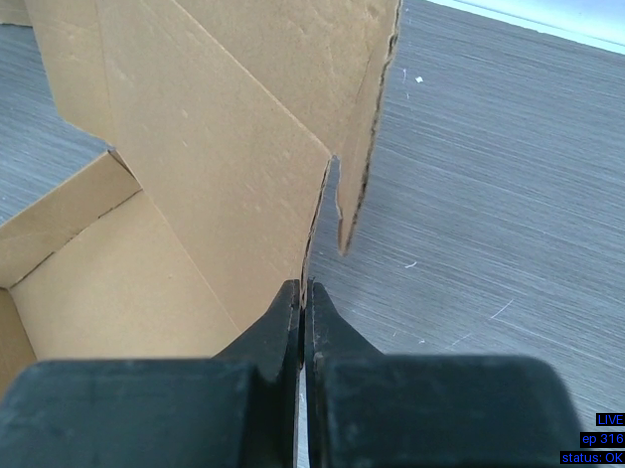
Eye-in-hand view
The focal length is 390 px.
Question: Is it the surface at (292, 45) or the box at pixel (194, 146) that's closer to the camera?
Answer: The surface at (292, 45) sits closer.

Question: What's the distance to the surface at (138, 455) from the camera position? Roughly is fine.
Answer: 29 millimeters.

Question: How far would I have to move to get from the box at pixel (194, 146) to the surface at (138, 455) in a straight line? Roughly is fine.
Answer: My estimate is 207 millimeters.

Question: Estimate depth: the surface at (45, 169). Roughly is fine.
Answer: The camera is 434 millimeters from the surface at (45, 169).

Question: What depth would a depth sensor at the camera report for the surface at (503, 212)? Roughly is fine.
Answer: About 390 millimeters from the camera.

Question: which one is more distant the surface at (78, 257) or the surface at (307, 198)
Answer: The surface at (78, 257) is the farther one.

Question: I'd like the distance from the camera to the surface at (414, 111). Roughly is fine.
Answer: I'd estimate 425 millimeters.

